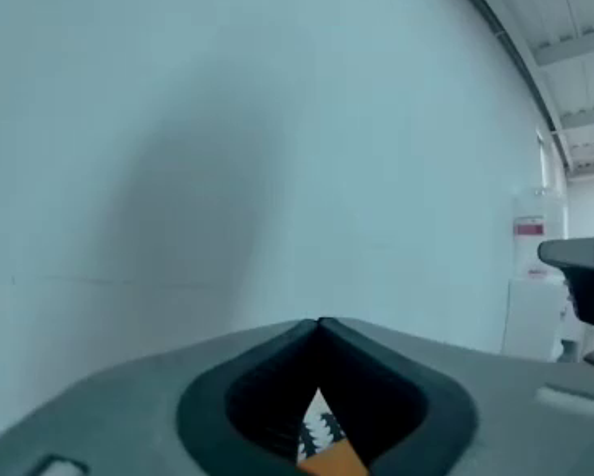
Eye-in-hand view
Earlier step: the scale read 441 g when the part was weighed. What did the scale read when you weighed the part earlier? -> The scale read 441 g.
Please identify which of the point at 455,331 and the white wall seen at 127,86 is nearest the camera. -> white wall seen at 127,86
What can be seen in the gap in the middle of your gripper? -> Something with an orange part and a black-and-white pattern shows in the gap, but I can't tell what it is or whether it's being held.
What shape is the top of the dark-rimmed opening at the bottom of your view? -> It comes to a point at the top, like an upside-down V.
Which is nearer to us in this shot, the point at 534,97 or the point at 224,292? -> point at 224,292
Depth of the point at 285,148 from the viewer (cm)? Round it. Just the number. -> 42
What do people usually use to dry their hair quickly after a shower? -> A hair dryer
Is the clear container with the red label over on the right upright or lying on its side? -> The clear container is standing upright.
